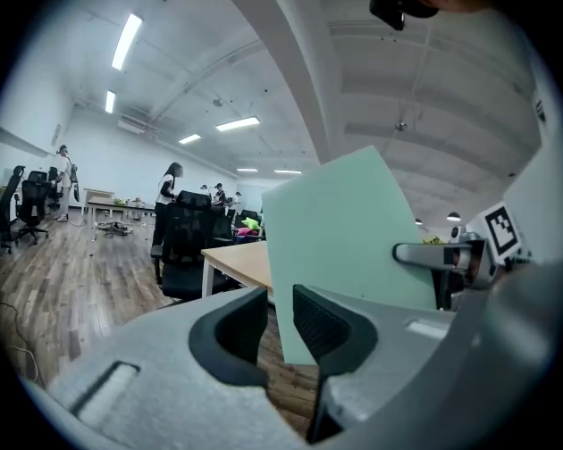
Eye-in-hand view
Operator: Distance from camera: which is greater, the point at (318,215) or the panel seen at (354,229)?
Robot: the point at (318,215)
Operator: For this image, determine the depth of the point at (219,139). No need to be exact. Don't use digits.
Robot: four hundred twenty-eight centimetres
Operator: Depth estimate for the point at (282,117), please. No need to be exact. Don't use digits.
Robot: two hundred ninety-four centimetres
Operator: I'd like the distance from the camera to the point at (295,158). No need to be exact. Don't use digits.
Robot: five hundred twenty-six centimetres
